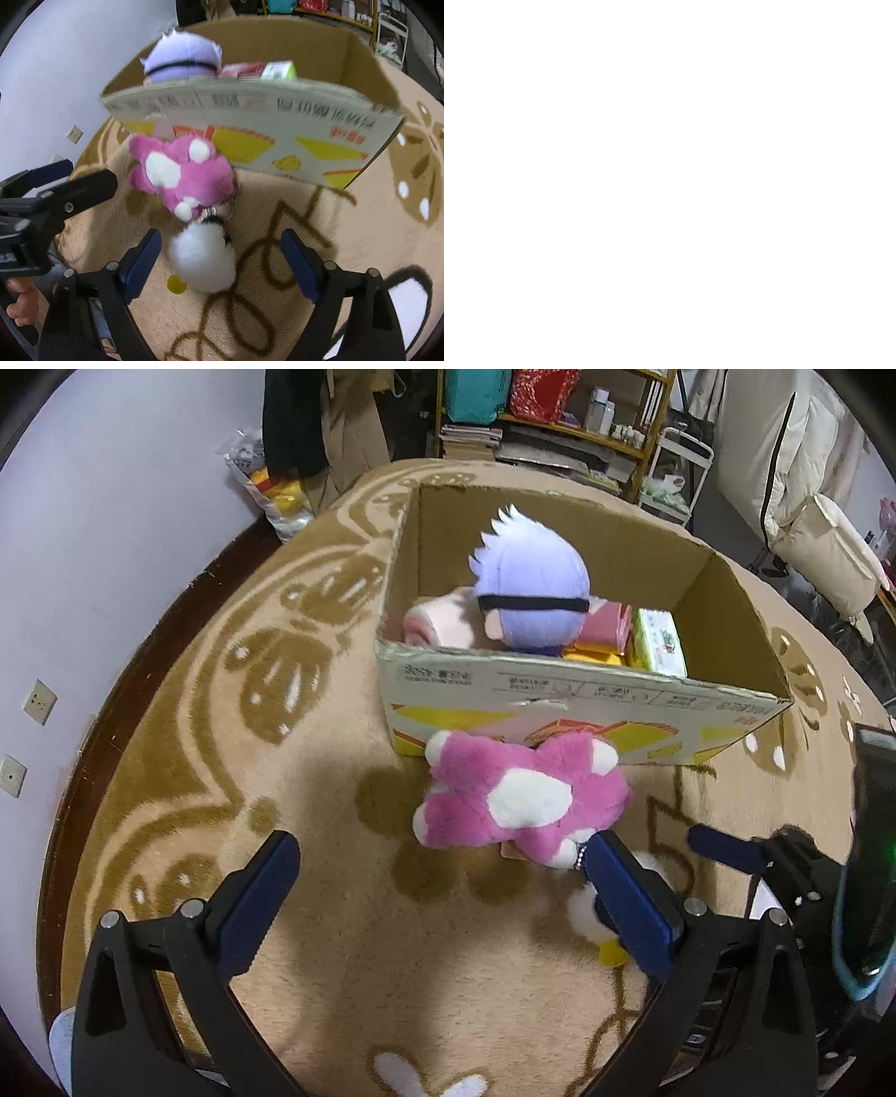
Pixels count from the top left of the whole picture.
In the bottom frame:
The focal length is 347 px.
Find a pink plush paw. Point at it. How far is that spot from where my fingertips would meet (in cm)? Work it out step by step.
Where the fingertips would meet: pixel (442, 824), depth: about 13.1 cm
Pink plush paw: pixel (462, 819), depth: about 16.9 cm
Forward = object depth - fingertip depth = 16.9 - 13.1 = 3.8 cm
Right of the fingertips: about 1.0 cm
Down from the fingertips: about 0.8 cm
Distance = sqrt(forward^2 + right^2 + down^2) = sqrt(3.8^2 + 1.0^2 + 0.8^2) = 4.0 cm
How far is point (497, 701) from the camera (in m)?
0.146
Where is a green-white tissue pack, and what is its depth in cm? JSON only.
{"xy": [660, 644], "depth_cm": 17.2}
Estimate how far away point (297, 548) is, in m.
0.329
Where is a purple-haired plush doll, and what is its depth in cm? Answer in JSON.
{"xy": [532, 593], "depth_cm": 13.9}
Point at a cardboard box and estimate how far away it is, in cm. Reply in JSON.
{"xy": [560, 698], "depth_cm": 14.0}
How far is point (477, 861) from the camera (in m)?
0.189
